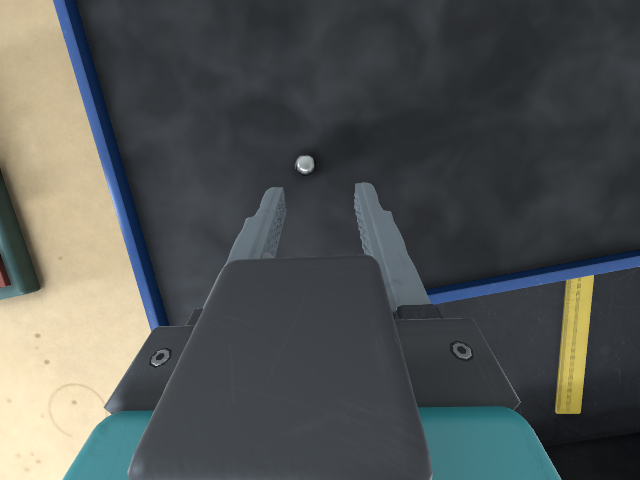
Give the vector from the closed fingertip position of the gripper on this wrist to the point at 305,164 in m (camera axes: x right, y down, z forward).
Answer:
(-0.011, -0.028, 0.023)

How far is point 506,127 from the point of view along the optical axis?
0.623ft

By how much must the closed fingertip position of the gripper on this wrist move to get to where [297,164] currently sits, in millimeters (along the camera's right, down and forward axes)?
(-16, -28, 24)

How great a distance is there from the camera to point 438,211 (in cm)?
19.9

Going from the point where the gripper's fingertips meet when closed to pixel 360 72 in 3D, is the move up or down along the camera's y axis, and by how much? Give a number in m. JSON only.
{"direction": "up", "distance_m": 0.095}

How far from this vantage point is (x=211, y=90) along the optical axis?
0.635 ft

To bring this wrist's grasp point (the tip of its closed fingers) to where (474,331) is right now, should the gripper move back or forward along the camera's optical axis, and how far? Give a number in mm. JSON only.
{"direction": "back", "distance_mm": 107}

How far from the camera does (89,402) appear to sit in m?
0.343

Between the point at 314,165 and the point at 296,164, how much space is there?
0.044 ft

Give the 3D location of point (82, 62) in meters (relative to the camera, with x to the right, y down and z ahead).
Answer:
(-0.171, -0.127, 0.186)

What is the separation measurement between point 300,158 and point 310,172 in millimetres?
12

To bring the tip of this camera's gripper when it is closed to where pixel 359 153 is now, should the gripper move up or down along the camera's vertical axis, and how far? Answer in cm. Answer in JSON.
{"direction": "up", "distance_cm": 3.8}

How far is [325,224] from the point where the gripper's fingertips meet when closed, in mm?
40

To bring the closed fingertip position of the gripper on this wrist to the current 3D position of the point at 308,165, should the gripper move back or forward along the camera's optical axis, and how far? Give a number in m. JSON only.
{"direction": "forward", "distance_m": 0.023}

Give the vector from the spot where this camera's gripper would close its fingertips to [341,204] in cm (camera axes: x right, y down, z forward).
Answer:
(1.7, 0.0, 3.4)

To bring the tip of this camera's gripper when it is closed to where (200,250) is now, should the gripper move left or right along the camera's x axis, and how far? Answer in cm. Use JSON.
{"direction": "left", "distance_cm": 9.6}

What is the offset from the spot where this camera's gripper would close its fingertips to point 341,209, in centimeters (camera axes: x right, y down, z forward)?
(1.7, 0.4, 3.5)

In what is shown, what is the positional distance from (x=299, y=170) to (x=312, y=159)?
0.041 feet

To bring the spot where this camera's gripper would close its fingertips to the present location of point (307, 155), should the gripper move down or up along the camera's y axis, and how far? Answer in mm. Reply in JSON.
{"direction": "up", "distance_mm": 35}

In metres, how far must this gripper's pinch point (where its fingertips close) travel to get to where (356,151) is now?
0.056
